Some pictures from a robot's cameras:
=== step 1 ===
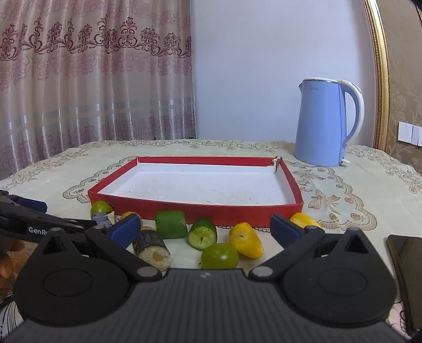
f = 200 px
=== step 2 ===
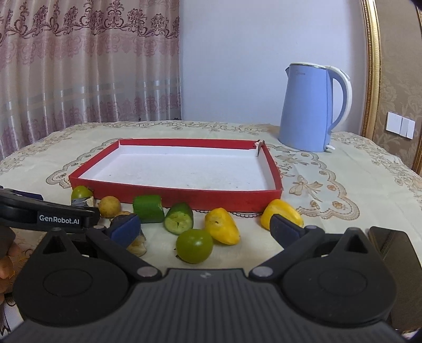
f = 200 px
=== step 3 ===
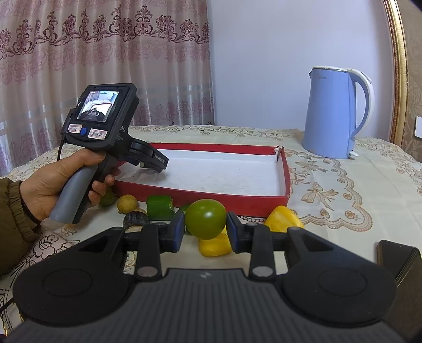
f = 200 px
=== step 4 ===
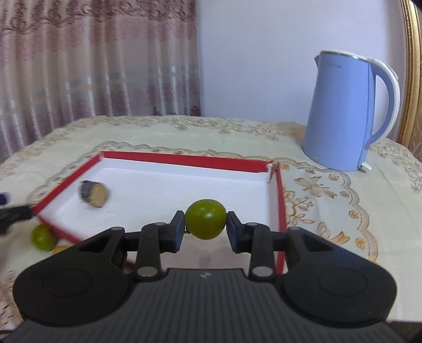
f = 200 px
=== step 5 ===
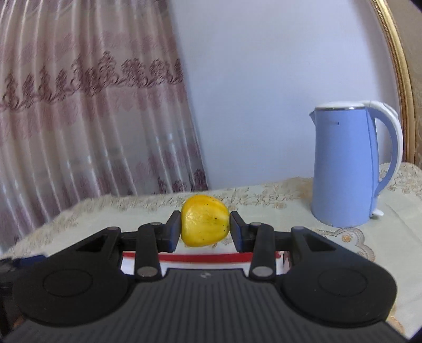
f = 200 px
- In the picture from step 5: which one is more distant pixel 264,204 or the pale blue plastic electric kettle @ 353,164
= pixel 264,204
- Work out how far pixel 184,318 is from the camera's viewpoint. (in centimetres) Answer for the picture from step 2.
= 3.8
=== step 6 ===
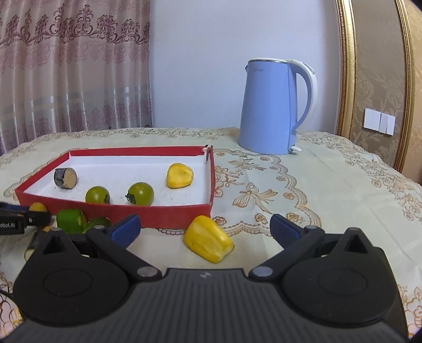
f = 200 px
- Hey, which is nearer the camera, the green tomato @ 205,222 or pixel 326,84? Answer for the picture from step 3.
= green tomato @ 205,222
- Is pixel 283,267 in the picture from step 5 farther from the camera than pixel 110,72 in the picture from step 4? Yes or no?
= No
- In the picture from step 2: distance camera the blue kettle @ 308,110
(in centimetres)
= 42.7
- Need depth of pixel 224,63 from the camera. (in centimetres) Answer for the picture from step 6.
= 103.2
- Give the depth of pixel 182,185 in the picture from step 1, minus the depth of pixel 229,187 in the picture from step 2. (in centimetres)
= 6.2
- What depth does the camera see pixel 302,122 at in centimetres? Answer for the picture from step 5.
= 90.1
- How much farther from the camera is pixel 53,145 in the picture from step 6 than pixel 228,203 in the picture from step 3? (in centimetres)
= 28.1
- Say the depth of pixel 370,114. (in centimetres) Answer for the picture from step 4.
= 26.0
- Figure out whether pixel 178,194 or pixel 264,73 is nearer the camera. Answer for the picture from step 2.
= pixel 178,194
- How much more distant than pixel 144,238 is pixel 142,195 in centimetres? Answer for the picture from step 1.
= 15.2
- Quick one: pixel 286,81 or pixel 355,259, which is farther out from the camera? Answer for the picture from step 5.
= pixel 286,81
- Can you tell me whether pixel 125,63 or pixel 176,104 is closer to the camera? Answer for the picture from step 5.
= pixel 125,63
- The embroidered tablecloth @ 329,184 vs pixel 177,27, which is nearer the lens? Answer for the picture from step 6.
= embroidered tablecloth @ 329,184
